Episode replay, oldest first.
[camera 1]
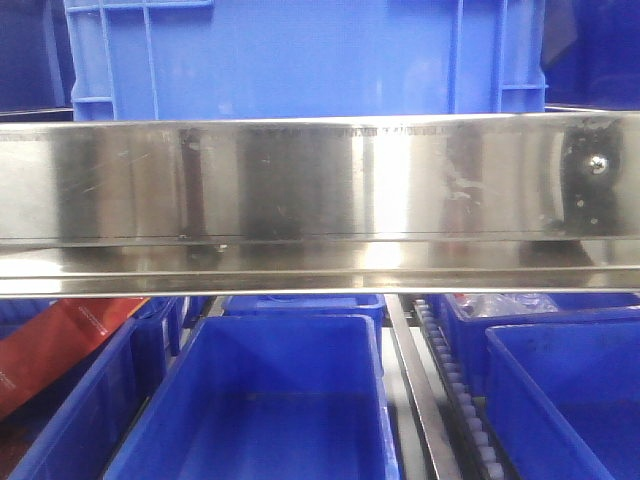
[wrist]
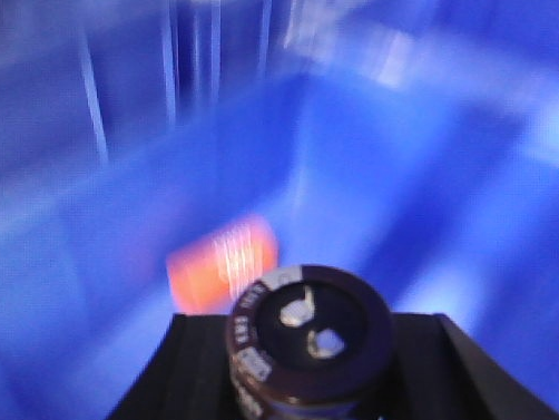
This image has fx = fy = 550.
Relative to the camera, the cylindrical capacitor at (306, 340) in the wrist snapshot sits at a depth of 9.3 centimetres.
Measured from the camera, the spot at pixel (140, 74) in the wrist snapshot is 49.7 centimetres away.
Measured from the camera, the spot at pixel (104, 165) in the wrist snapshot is 34.4 centimetres away.
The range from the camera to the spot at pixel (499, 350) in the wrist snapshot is 43.5 centimetres.
